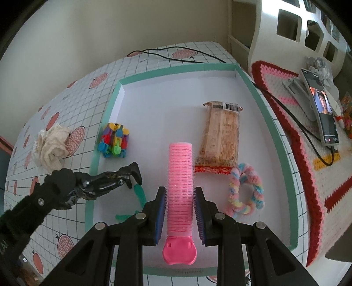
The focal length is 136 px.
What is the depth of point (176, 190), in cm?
10.4
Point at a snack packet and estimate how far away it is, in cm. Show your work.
Location: (220, 136)
Endpoints: (203, 132), (239, 137)
Apparent size = √((239 − 203)² + (137 − 132)²) = 36 px
True size ≈ 4.0 cm
Distance from the camera = focal length × true size ÷ apparent size = 136 × 4.0 ÷ 36 = 15.1 cm
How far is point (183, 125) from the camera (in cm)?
18.1
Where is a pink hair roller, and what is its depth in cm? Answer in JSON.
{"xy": [180, 176], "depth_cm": 10.7}
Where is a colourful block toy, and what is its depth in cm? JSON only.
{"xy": [114, 140], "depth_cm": 15.4}
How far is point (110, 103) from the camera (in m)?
0.194
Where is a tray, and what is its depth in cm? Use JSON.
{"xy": [267, 114], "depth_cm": 14.6}
